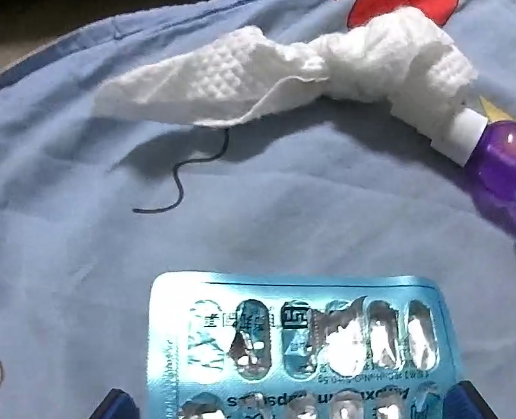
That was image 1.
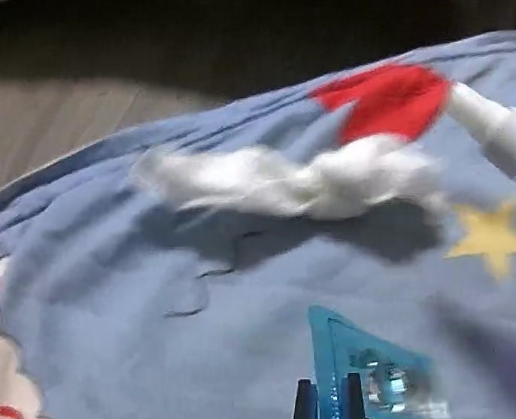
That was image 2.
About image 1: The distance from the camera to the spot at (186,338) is eleven centimetres.
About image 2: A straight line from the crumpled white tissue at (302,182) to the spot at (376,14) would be sixty-two centimetres long.
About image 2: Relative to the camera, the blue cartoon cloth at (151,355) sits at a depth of twenty centimetres.
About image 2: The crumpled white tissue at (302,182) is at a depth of twenty-two centimetres.
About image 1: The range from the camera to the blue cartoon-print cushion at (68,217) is fourteen centimetres.
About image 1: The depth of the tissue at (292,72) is fourteen centimetres.
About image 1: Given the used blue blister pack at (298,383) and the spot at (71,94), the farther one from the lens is the spot at (71,94).
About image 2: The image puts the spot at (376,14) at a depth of seventy-two centimetres.
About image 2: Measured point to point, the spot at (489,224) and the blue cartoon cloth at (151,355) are nineteen centimetres apart.
